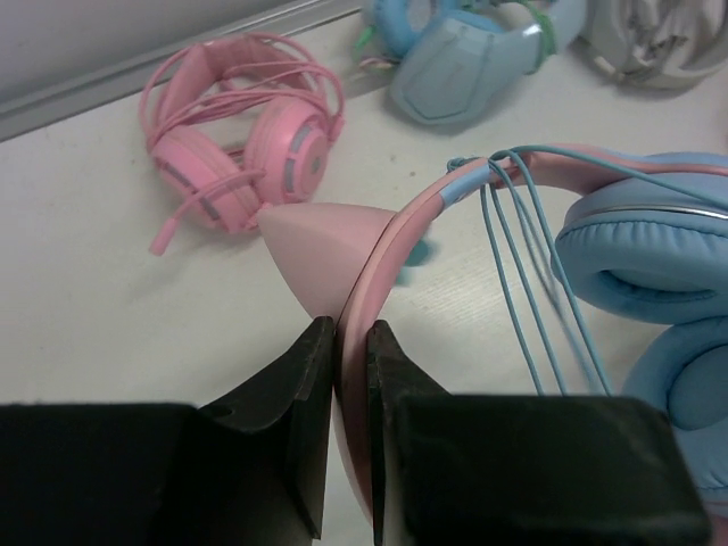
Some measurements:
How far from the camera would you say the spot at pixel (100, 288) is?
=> 418 mm.
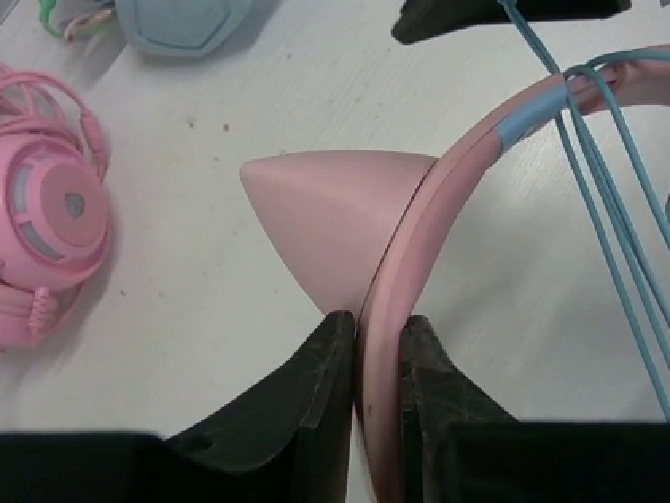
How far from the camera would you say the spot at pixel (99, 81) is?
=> 488 mm.
